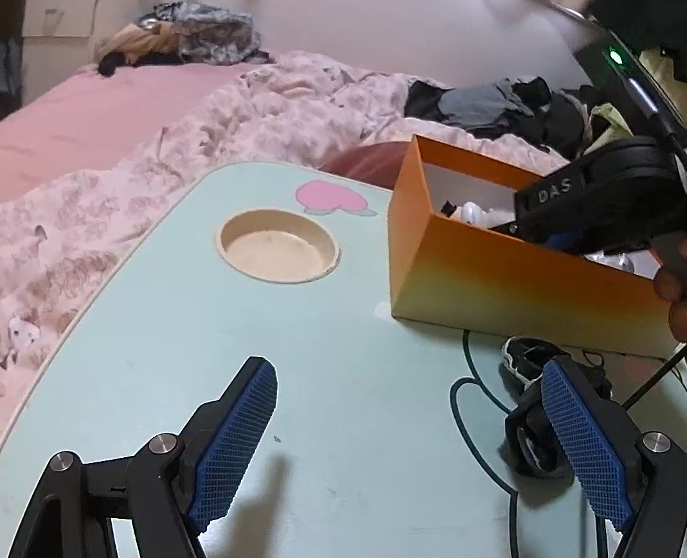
Query: Which one is closer up, the spot at pixel x=175, y=346 or the tabletop at x=344, y=525? Reply in plain English.
Result: That's the tabletop at x=344, y=525.
Query: camera to the spot at pixel x=173, y=253 distance pls
Reply in plain English.
Result: About 8.5 in.
Query: how far is the spot at pixel x=634, y=219 from the tabletop at x=344, y=525 in real life
Reply in plain English.
Result: About 6.5 in.
Query: How far is the spot at pixel x=358, y=29 beyond the spot at pixel x=463, y=539 as seen from the camera? Reply in plain English.
Result: I'd say 42.8 in.
Query: The spot at pixel x=144, y=42 — depth? Reply in plain English.
Result: Close to 39.6 in.
Query: camera distance: the spot at pixel x=273, y=69 less than the spot at pixel x=634, y=219? Write 1 for yes and 0 for no.
Result: 0
Query: Can you measure the spot at pixel x=273, y=69 to the spot at pixel x=144, y=42? Reply in plain English.
Result: Around 21.6 in, point to point.
